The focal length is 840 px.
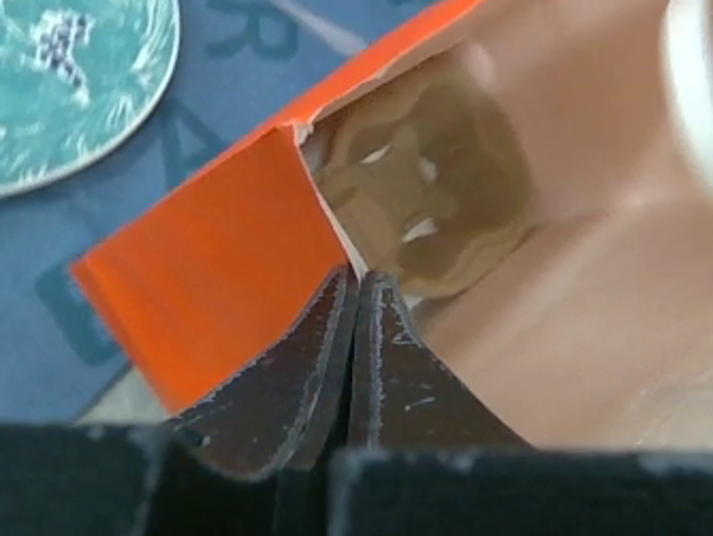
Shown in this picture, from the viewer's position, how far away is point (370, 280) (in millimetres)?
139

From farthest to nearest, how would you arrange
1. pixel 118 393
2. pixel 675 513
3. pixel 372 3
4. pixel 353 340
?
pixel 372 3 → pixel 118 393 → pixel 353 340 → pixel 675 513

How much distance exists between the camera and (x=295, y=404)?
0.089m

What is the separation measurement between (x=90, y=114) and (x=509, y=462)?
1.434ft

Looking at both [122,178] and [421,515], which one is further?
[122,178]

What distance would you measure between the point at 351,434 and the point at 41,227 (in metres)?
0.373

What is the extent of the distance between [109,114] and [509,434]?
0.395 meters

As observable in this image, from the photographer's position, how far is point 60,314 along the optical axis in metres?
0.407

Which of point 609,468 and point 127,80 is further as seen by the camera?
point 127,80

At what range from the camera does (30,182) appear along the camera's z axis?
0.407 m

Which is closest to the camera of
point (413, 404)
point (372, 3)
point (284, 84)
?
point (413, 404)

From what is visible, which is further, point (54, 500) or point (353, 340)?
point (353, 340)

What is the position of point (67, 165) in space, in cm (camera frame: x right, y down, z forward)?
(-14.2, -5.1, 41.5)

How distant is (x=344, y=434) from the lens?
84mm

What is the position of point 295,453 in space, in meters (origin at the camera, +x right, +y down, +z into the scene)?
(-0.005, 0.016, 0.074)

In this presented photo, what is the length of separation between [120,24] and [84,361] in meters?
0.190

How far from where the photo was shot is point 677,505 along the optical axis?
32 millimetres

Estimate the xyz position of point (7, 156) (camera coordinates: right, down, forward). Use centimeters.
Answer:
(-17.2, -5.5, 41.8)

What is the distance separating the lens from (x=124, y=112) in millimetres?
435

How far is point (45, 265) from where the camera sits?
0.414 metres

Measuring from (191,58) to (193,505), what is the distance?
1.510 ft

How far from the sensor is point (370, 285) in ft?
0.451

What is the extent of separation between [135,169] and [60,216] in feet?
0.146
